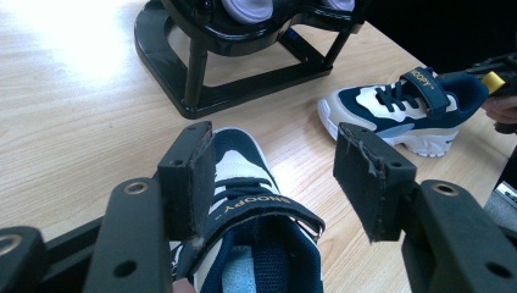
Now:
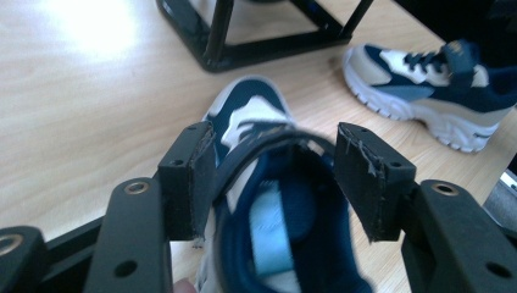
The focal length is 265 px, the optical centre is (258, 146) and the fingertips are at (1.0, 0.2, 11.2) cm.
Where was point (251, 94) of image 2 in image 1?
[226, 149]
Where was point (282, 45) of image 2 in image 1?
[263, 82]
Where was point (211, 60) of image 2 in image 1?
[190, 105]
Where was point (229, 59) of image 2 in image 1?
[209, 102]
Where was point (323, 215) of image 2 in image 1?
[295, 282]
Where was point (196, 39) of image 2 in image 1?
[175, 84]
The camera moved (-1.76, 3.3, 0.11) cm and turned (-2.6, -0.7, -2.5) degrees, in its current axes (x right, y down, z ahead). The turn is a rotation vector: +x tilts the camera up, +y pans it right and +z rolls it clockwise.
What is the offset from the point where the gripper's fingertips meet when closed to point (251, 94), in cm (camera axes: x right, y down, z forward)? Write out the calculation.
Match in image 1: (226, 149)
Lens distortion: small
Corrected for the turn = (226, 149) rotated by (2.6, 0.7, 2.5) degrees = (229, 136)
Parallax in y = 136 - 94 = 42 px
Pixels from centre = 136 - 146 = -10 px
Depth = (focal length · move down - pixels from centre · move ahead) / parallax = (265 · 3.3 - (-10) · 0.11) / 42 = (874.5 - (-1.1)) / 42 = 875.6 / 42 = 20.8 cm
Right of the camera = (x - centre x) · depth / focal length = (251 - 258) · 20.8 / 265 = -0.5 cm
Down from the camera = (y - centre y) · depth / focal length = (94 - 146) · 20.8 / 265 = -4.1 cm
Offset = (right, down, depth) - fingertips = (-0.5, -4.1, 20.8) - (1.0, 0.2, 11.2) = (-1.5, -4.3, 9.6) cm
Between the fingers? no
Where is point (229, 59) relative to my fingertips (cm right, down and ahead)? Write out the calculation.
Match in image 1: (209, 102)
Lens distortion: small
Corrected for the turn = (209, 102) rotated by (2.6, 0.7, 2.5) degrees = (214, 88)
Parallax in y = 88 - 59 = 29 px
Pixels from centre = 88 - 146 = -58 px
Depth = (focal length · move down - pixels from centre · move ahead) / parallax = (265 · 3.3 - (-58) · 0.11) / 29 = (874.5 - (-6.38)) / 29 = 880.88 / 29 = 30.4 cm
Right of the camera = (x - centre x) · depth / focal length = (229 - 258) · 30.4 / 265 = -3.3 cm
Down from the camera = (y - centre y) · depth / focal length = (59 - 146) · 30.4 / 265 = -10.0 cm
Offset = (right, down, depth) - fingertips = (-3.3, -10.0, 30.4) - (1.0, 0.2, 11.2) = (-4.3, -10.2, 19.2) cm
Between the fingers? no
